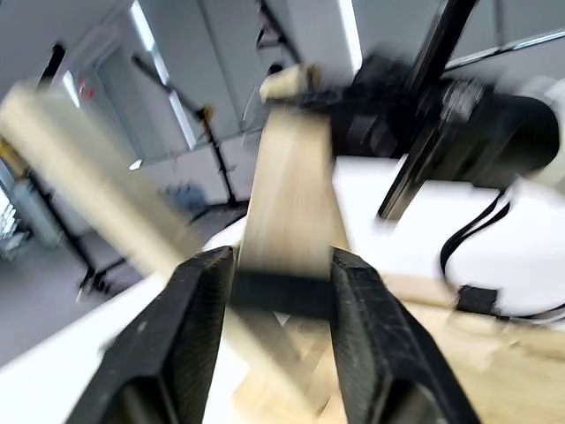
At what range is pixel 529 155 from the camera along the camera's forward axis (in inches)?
5.44

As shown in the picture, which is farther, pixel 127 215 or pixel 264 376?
pixel 264 376

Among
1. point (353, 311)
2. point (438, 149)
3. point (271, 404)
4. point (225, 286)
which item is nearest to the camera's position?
point (353, 311)

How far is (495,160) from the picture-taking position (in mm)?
137

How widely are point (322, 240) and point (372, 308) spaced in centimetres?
3.8

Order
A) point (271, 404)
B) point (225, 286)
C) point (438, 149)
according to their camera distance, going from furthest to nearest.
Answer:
point (271, 404)
point (438, 149)
point (225, 286)

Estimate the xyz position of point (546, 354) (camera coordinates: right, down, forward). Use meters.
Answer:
(0.187, 0.087, 0.186)

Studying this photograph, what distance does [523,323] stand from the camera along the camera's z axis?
217 mm

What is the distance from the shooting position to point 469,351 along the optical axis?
0.204 metres

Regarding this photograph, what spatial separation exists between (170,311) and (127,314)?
41.2 cm

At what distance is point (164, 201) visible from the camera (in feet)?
0.371

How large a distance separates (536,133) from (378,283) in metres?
0.134

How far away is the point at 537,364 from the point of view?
0.599ft

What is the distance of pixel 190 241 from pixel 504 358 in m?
0.231

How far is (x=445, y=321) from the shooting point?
0.766 feet

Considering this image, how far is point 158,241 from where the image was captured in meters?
0.106

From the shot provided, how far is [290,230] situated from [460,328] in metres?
0.207

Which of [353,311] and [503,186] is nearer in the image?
[353,311]

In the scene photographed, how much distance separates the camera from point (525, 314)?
0.225 metres

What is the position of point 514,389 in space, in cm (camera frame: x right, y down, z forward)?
(15.1, 10.3, 17.3)

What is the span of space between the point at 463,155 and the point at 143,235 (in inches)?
5.96

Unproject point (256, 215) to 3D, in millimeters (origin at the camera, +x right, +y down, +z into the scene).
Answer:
(-10, -6, 107)

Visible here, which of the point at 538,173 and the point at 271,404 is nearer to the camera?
the point at 538,173
